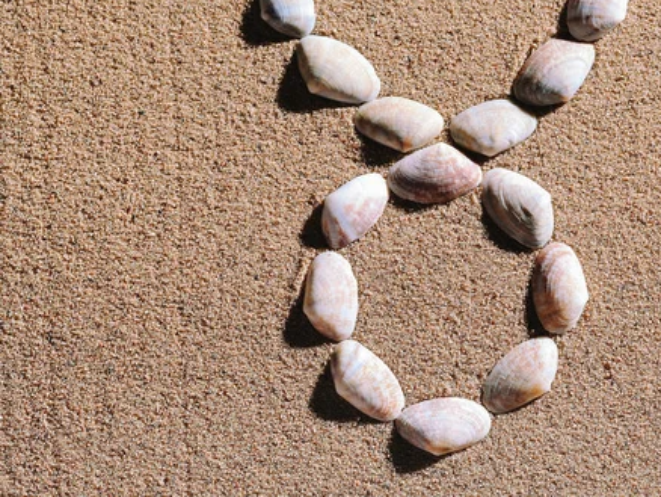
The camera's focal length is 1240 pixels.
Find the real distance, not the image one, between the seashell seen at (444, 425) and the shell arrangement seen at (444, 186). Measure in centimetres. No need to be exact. 8 cm
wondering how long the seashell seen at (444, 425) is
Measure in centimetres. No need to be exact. 3 cm
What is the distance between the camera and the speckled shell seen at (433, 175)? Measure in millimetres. 426 mm
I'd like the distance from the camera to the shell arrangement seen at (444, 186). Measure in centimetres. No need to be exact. 43 cm
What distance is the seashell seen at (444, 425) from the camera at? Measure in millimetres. 425 mm
